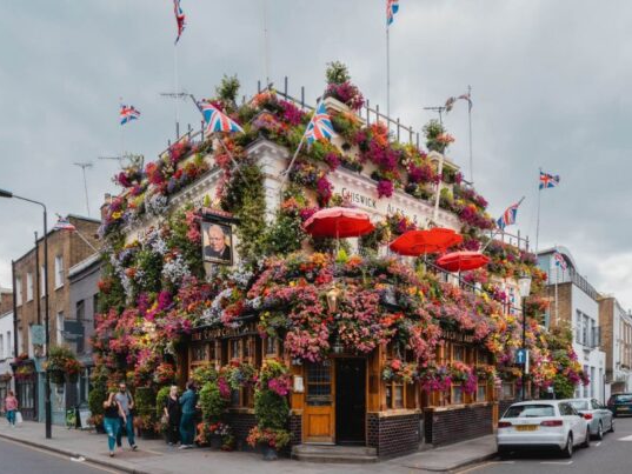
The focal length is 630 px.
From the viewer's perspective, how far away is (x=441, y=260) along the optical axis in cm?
2041

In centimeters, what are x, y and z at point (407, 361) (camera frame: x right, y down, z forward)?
(237, 322, 1633)

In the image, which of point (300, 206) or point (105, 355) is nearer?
point (300, 206)

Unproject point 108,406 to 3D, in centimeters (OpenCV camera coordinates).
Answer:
(-538, 440, 1658)

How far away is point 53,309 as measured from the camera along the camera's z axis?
3318 centimetres

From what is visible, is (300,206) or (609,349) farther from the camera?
(609,349)

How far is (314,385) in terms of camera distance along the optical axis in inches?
618

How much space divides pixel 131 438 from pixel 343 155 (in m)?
10.2

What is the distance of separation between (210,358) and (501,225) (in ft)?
41.6

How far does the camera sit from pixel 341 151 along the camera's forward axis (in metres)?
20.0

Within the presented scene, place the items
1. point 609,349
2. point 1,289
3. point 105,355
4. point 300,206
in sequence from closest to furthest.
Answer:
point 300,206 → point 105,355 → point 609,349 → point 1,289

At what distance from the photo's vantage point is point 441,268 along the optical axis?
21.6 meters

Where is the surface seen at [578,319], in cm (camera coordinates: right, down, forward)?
(1674, 525, 4012)

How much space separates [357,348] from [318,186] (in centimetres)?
545

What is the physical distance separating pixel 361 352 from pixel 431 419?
12.4 ft

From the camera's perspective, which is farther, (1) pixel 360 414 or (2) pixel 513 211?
(2) pixel 513 211

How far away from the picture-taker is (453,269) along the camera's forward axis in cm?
2155

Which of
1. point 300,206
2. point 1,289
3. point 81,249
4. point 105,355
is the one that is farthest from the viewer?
point 1,289

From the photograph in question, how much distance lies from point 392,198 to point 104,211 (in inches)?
536

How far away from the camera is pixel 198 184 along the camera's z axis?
2015 cm

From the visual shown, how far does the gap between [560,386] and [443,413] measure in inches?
499

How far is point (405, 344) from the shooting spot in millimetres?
15476

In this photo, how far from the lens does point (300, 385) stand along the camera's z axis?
15338 millimetres
